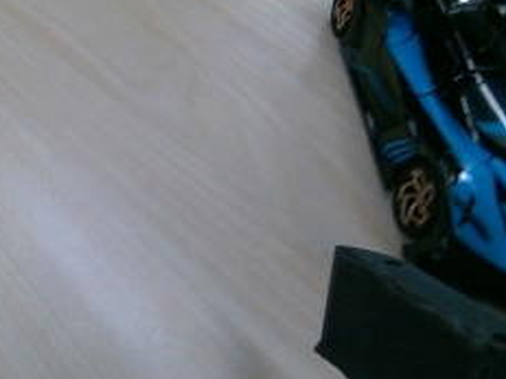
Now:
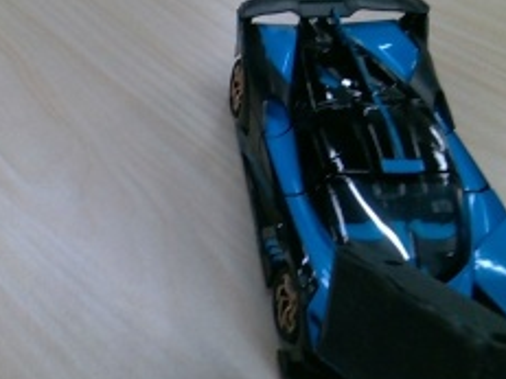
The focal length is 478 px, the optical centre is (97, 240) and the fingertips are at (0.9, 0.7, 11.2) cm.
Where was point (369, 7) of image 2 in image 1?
out of view
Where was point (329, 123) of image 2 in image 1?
[462, 25]
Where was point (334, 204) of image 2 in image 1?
[463, 105]
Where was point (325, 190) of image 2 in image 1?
[459, 88]
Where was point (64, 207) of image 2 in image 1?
[174, 113]
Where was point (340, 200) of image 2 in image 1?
[470, 100]
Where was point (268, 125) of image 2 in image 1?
[388, 34]
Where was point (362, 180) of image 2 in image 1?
[499, 78]
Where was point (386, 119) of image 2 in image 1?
out of view
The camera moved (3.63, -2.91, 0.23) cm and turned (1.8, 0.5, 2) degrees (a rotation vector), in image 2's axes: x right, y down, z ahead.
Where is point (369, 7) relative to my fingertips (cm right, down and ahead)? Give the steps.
Same point in image 1: out of view, so can't triangulate
Depth ≈ 16.9 cm
Right of the camera = (x - centre x) · depth / focal length = (369 - 97) · 16.9 / 478 = 9.6 cm
Down from the camera = (y - centre y) · depth / focal length = (7 - 240) · 16.9 / 478 = -8.2 cm
Offset = (right, down, depth) - fingertips = (9.6, -8.2, 16.9) - (0.9, 0.7, 11.2) = (8.7, -8.9, 5.7) cm
Would closing now pinch that exact spot? no
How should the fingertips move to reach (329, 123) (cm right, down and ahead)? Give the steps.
Same point in image 1: (462, 25)
Lens distortion: small
Corrected for the turn = (462, 25) rotated by (-1.8, -0.5, -2) degrees = (443, 32)
Disparity in x = 443 - 329 = 114 px
Pixels from centre = 443 - 97 = 346 px
Depth = (focal length · move right - pixels from centre · move ahead) / disparity = (478 · 3.63 - 346 · 0.23) / 114 = (1735.14 - 79.58) / 114 = 1655.56 / 114 = 14.5 cm
Right of the camera = (x - centre x) · depth / focal length = (329 - 97) · 14.5 / 478 = 7.0 cm
Down from the camera = (y - centre y) · depth / focal length = (123 - 240) · 14.5 / 478 = -3.5 cm
Offset = (right, down, depth) - fingertips = (7.0, -3.5, 14.5) - (0.9, 0.7, 11.2) = (6.1, -4.2, 3.3) cm
Would closing now pinch that exact spot? no
